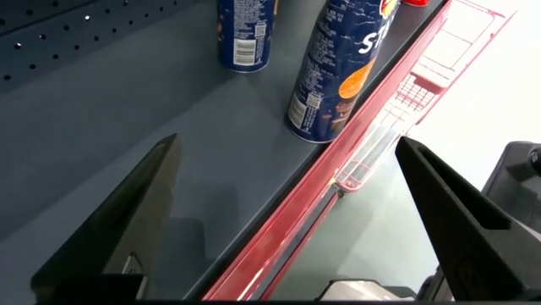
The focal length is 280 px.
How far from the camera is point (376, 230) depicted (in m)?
1.275

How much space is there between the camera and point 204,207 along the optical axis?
0.243 m

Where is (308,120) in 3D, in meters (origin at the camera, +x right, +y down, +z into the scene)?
(0.040, -0.038, 0.280)

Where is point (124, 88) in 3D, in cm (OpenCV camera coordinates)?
(-16.3, -8.0, 31.2)

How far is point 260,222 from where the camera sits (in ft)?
0.804

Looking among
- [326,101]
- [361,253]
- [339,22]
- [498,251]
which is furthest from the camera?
[361,253]

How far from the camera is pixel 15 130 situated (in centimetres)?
26.6

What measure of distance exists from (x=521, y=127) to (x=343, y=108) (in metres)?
2.064

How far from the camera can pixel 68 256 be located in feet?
0.222

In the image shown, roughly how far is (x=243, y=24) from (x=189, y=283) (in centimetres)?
25.5

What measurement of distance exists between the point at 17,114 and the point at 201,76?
188 mm

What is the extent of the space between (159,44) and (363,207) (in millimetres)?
1200

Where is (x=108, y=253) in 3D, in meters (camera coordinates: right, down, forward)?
(-0.040, 0.023, 0.069)

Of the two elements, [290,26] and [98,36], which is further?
[290,26]

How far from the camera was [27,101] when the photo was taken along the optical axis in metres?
0.287

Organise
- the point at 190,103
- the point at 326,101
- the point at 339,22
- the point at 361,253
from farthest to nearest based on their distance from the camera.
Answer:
the point at 361,253 → the point at 190,103 → the point at 326,101 → the point at 339,22

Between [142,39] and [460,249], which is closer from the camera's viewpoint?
[460,249]

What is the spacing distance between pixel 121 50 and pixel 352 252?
1.145 meters

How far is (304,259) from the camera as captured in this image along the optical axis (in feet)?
3.729

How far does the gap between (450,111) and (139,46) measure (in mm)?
2051

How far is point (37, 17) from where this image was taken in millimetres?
278

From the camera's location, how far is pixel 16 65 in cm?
28.5
